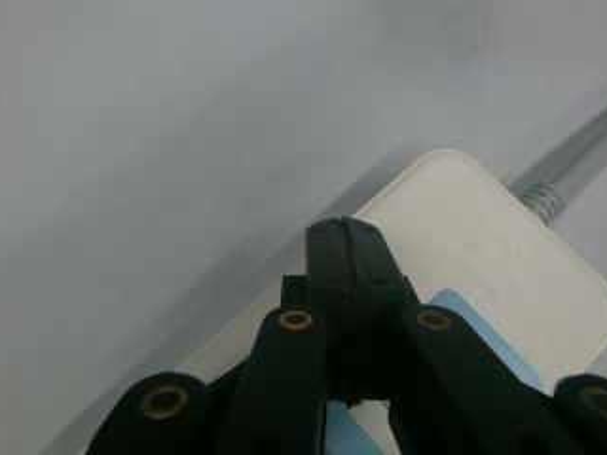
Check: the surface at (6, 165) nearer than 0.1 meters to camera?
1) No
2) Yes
1) No
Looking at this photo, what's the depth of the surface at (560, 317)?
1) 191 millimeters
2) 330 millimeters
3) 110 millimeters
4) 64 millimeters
3) 110 millimeters
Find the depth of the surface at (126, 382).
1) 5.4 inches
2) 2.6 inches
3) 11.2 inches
1) 5.4 inches
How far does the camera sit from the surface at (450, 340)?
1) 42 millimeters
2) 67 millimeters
2) 67 millimeters
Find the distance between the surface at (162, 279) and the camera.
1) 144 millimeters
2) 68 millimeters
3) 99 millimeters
1) 144 millimeters
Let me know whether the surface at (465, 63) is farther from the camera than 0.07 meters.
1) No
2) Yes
2) Yes
